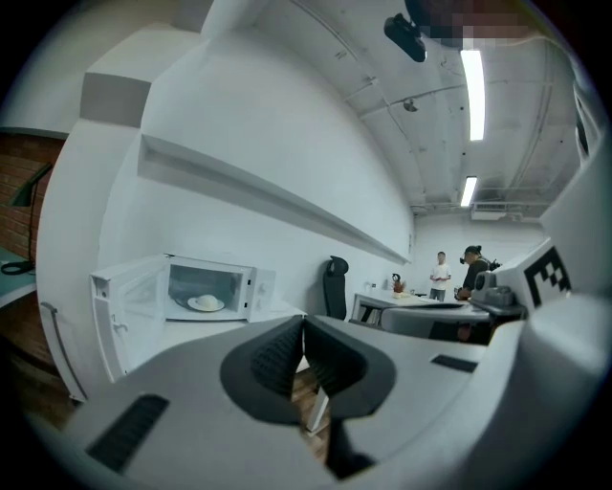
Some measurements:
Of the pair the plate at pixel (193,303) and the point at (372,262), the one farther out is the point at (372,262).
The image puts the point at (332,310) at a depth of one hundred seven centimetres.
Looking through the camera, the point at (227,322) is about fifty-one centimetres away.
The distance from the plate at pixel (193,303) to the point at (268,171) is seventy-five centimetres.
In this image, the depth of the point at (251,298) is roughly fifty-six centimetres.
